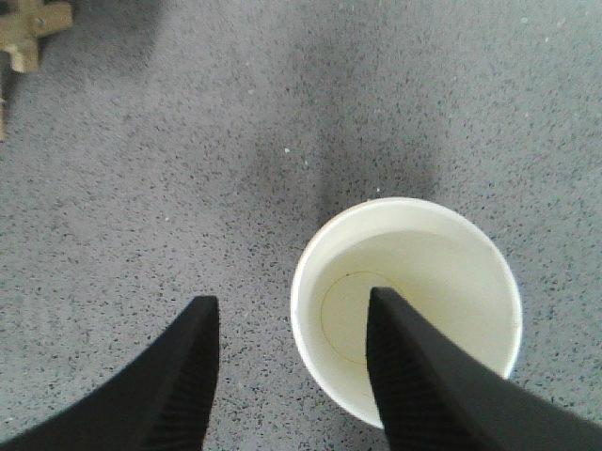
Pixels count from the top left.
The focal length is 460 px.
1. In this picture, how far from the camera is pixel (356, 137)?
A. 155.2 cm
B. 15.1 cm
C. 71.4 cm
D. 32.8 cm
D
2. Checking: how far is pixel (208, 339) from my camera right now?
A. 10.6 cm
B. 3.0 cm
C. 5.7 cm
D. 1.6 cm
A
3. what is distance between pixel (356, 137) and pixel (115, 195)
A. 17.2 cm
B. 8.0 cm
A
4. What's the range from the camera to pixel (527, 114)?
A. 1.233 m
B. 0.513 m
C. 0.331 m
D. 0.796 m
C
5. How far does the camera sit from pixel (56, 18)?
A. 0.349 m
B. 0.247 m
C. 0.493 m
A
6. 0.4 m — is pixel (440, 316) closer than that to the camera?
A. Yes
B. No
A
